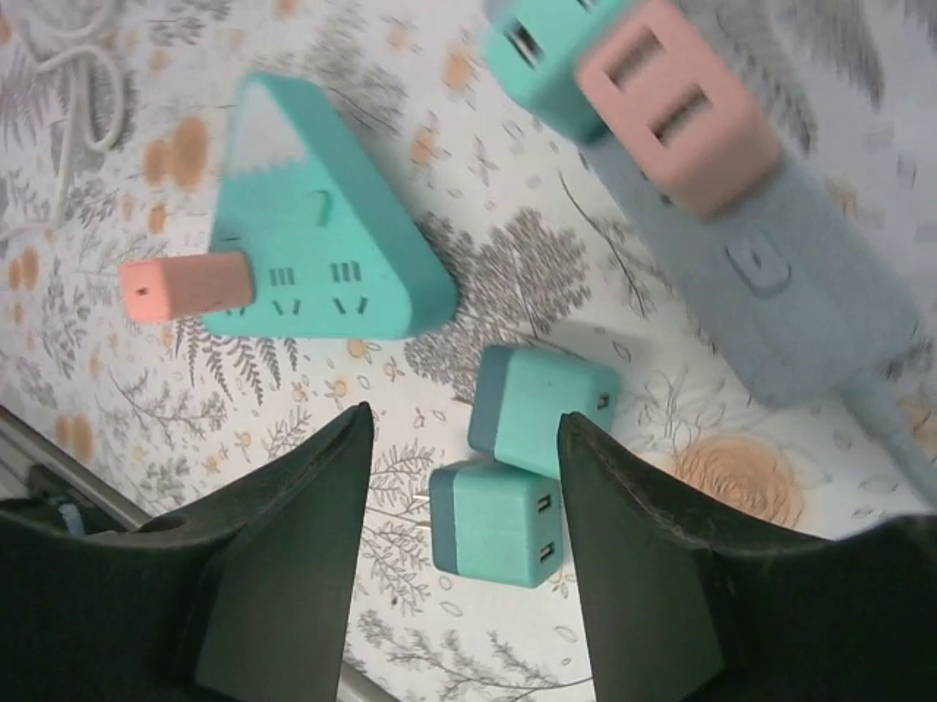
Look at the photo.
### Planning a pinch grasp: is the salmon plug narrower than the 6 cm finger gap? Return a boolean.
true

### Roughly how far is the triangular teal socket seen at (315, 220) from the salmon plug seen at (179, 287) in the actual scene?
6.7 cm

### How much length does the salmon plug have?
5.7 cm

